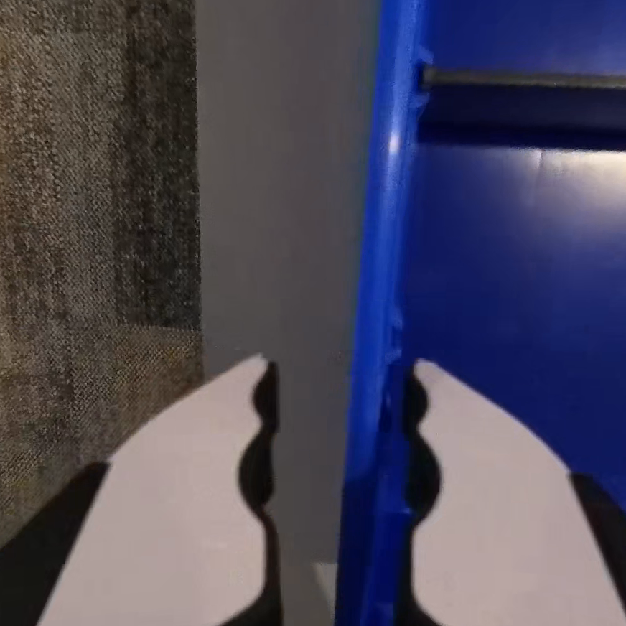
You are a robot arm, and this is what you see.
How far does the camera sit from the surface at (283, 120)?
approximately 18.5 centimetres

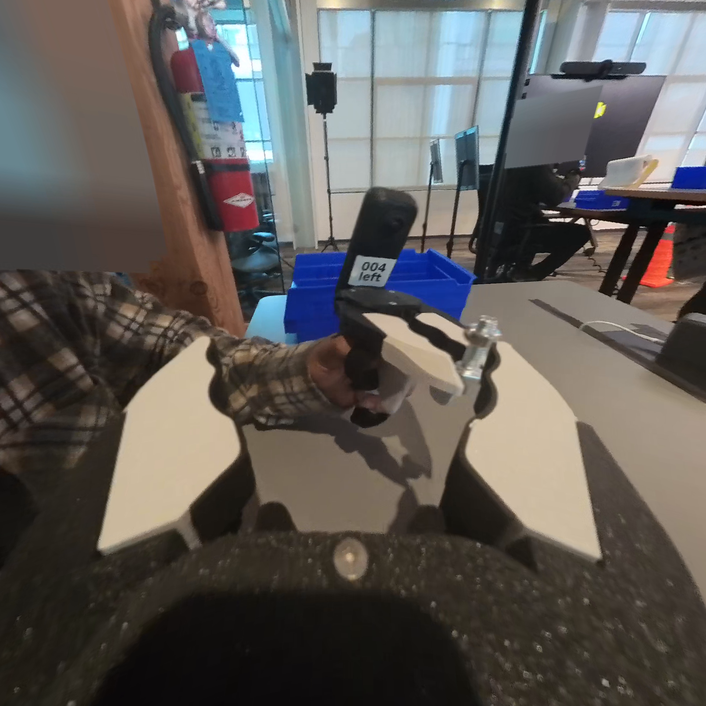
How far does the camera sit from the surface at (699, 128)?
approximately 471.2 centimetres

